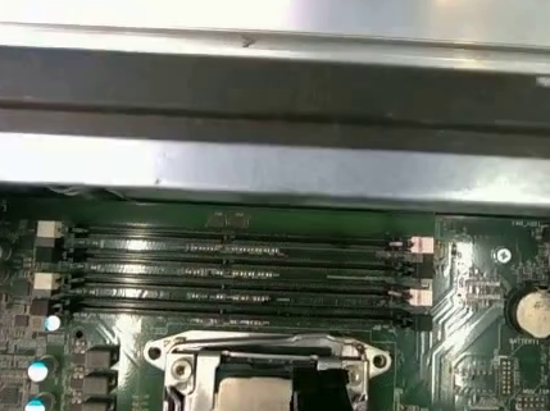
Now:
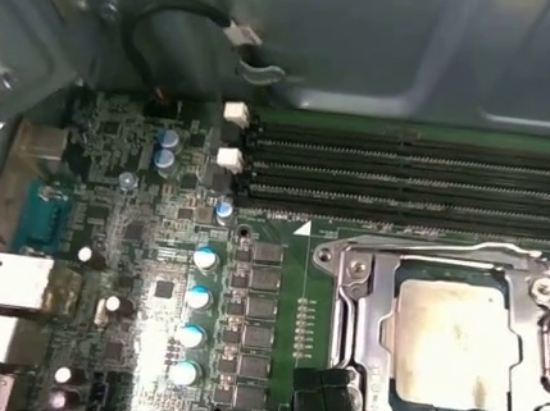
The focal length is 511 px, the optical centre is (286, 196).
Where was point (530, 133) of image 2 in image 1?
[356, 212]
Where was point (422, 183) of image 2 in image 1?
[247, 274]
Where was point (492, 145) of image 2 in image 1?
[318, 227]
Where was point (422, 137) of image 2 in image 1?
[248, 224]
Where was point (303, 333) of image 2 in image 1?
out of view
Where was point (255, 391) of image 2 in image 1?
out of view
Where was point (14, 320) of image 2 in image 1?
out of view
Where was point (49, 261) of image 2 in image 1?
out of view
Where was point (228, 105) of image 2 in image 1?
[41, 223]
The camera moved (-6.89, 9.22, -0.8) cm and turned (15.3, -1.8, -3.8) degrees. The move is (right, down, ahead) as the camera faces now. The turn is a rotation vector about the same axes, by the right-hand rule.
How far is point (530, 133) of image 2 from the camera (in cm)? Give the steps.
Same point in image 1: (356, 212)
Lens distortion: small
With the camera's turn undone = (356, 212) rotated by (-15.3, 1.8, 3.8) degrees = (370, 359)
Parallax in y = 359 - 133 = 226 px
Pixels from centre = 359 - 196 = 163 px
Depth = (focal length · move down - pixels from centre · move ahead) / parallax = (511 · 9.22 - 163 · (-0.8)) / 226 = (4711.42 - (-130.4)) / 226 = 4841.82 / 226 = 21.4 cm
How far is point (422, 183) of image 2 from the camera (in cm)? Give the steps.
Same point in image 1: (247, 274)
Lens distortion: small
With the camera's turn undone = (247, 274) rotated by (-15.3, 1.8, 3.8) degrees = (250, 420)
Parallax in y = 420 - 183 = 237 px
Pixels from centre = 420 - 196 = 224 px
Depth = (focal length · move down - pixels from centre · move ahead) / parallax = (511 · 9.22 - 224 · (-0.8)) / 237 = (4711.42 - (-179.2)) / 237 = 4890.62 / 237 = 20.6 cm
